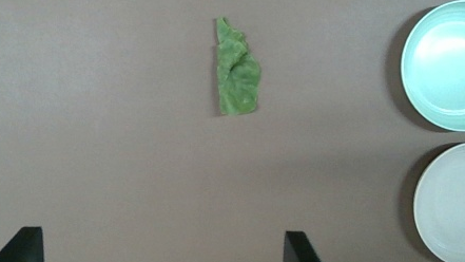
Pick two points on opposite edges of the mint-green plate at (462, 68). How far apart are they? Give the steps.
True span: about 19.7 cm
Opposite edges: (462, 0), (462, 130)
Span in pixels = 130 - 0 = 130 px
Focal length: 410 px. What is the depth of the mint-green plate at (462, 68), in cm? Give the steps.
Depth = focal length * true span / span in pixels = 410 * 19.7 / 130 = 62.1 cm
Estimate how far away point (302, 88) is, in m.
0.635
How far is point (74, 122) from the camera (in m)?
0.631
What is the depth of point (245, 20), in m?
0.630
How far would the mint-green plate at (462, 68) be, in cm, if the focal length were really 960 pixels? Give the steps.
Depth = focal length * true span / span in pixels = 960 * 19.7 / 130 = 145.5 cm
